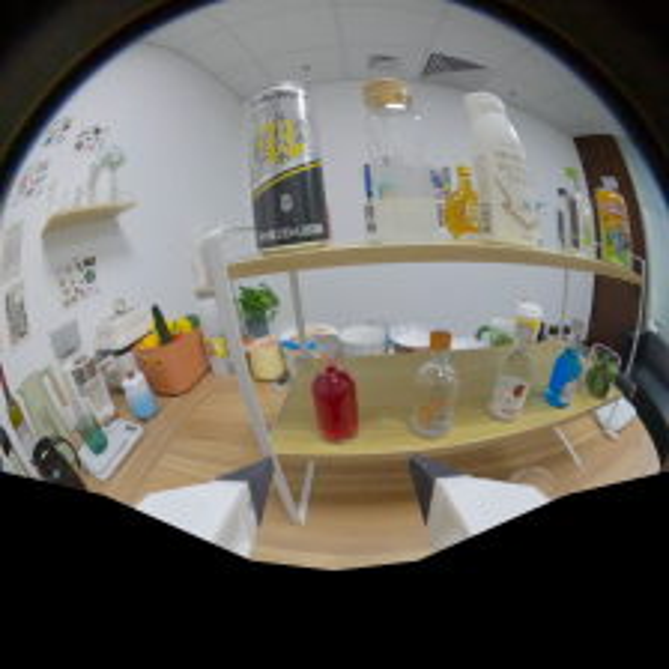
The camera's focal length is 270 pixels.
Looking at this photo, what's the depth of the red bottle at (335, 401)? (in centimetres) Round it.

~21 centimetres

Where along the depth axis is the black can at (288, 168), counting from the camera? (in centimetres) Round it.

~14 centimetres

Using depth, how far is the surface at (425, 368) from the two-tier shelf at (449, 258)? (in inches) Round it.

~4 inches

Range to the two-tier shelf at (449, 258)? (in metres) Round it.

~0.15 metres

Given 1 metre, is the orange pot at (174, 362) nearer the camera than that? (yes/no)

yes

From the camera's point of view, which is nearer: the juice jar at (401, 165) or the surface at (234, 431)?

the juice jar at (401, 165)

